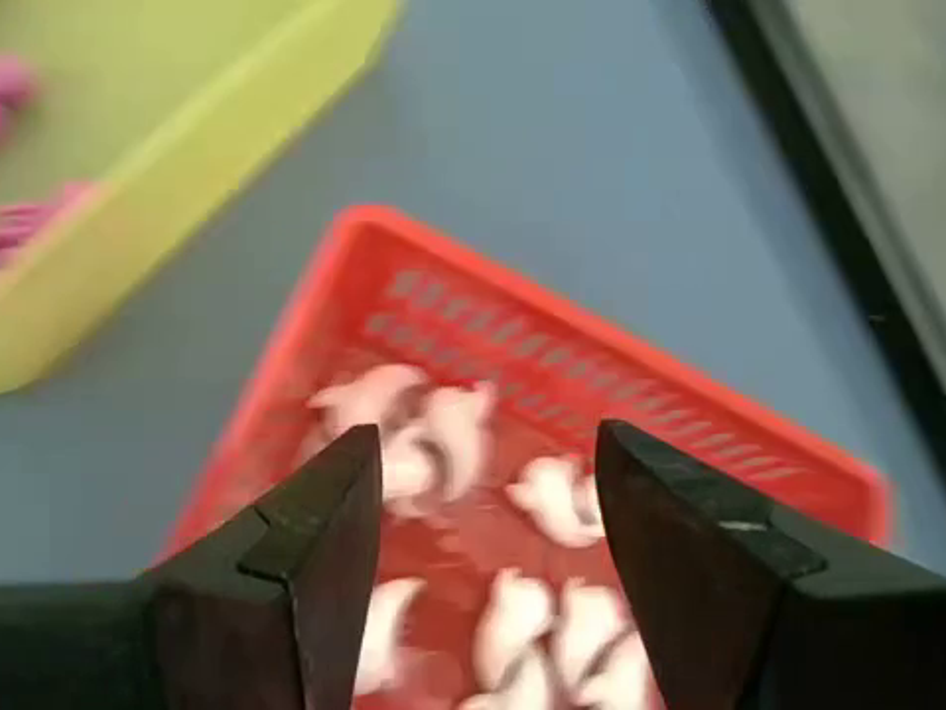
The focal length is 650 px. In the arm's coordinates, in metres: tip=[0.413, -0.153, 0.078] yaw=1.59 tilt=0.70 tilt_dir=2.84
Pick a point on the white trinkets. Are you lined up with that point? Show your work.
White trinkets: at (456, 438)
Where the gripper would land if lowered vertically: (400, 499)
Gap right in the image ≈ 0.015 m
Gap up in the image ≈ 0.017 m
Image right, in the arm's axes = (cos(yaw), sin(yaw)) = (cos(1.59), sin(1.59)) = (-0.019, 1.000)
Image up, in the arm's axes = (-sin(yaw), cos(yaw)) = (-1.000, -0.019)
Move = gap right × image right + gap up × image up = 0.015 × (-0.019, 1.000) + 0.017 × (-1.000, -0.019) = (-0.017, 0.015) m
Target = tip + move = (0.413, -0.153) + (-0.017, 0.015) = (0.396, -0.138) m
Distance to move = √((-0.017)² + 0.015²) = 0.023 m
Lined up (within 0.02 m)? 0.023 ≥ 0.02, so no
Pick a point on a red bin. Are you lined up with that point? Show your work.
Red bin: at (477, 537)
Where the gripper would land if lowered vertically: (400, 499)
Gap right in the image ≈ 0.024 m
Gap up in the image ≈ -0.009 m
Image right, in the arm's axes = (cos(yaw), sin(yaw)) = (cos(1.59), sin(1.59)) = (-0.019, 1.000)
Image up, in the arm's axes = (-sin(yaw), cos(yaw)) = (-1.000, -0.019)
Move = gap right × image right + gap up × image up = 0.024 × (-0.019, 1.000) + (-0.009) × (-1.000, -0.019) = (0.009, 0.024) m
Target = tip + move = (0.413, -0.153) + (0.009, 0.024) = (0.422, -0.129) m
Distance to move = √(0.009² + 0.024²) = 0.026 m
Lined up (within 0.02 m)? 0.026 ≥ 0.02, so no
